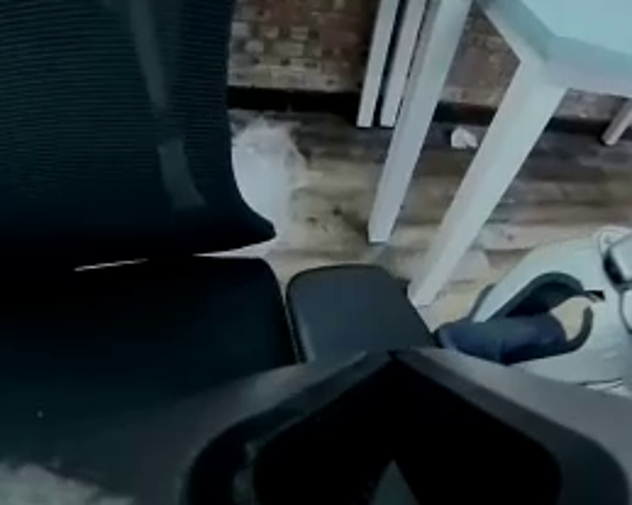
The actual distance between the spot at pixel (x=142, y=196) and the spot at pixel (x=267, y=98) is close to 101.9 centimeters.
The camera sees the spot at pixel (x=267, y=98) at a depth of 121.6 centimeters.
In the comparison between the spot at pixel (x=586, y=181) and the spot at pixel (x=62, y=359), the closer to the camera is the spot at pixel (x=62, y=359).
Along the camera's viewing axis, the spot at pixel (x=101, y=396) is 36.1 centimeters out.
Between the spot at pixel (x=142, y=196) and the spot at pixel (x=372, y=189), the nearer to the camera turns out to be the spot at pixel (x=142, y=196).
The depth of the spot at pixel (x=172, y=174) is 30.5 centimeters.
